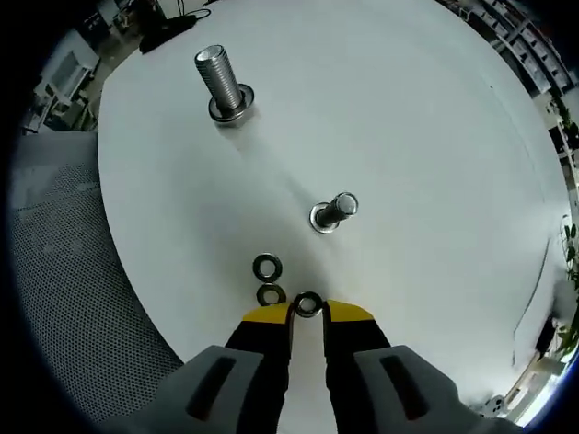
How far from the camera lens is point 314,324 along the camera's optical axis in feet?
0.389

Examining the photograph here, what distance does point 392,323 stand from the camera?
0.380ft

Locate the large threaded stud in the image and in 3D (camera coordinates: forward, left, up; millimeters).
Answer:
(223, 84), at (95, 42, 82)

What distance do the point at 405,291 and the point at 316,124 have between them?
142 mm

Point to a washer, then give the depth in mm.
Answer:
(308,303), 120 mm

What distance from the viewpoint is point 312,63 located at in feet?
0.465

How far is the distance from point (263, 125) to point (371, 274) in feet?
0.438

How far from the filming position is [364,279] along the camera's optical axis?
0.396ft

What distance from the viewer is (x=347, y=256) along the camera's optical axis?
123mm

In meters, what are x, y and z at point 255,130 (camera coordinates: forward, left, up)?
(0.135, 0.026, 0.065)

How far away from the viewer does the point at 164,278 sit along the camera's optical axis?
12.6 cm

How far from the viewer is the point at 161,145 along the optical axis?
0.139 meters

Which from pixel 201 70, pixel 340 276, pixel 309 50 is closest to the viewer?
pixel 201 70

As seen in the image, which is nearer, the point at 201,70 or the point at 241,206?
the point at 201,70

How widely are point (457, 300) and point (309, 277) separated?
0.463ft

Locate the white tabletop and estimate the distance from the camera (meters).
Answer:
(407,117), 0.132 meters

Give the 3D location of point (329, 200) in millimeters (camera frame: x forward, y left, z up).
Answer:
(128, -26, 11)

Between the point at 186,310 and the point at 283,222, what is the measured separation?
10.3 cm

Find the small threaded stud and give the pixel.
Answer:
(334, 212)

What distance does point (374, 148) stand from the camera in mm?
130
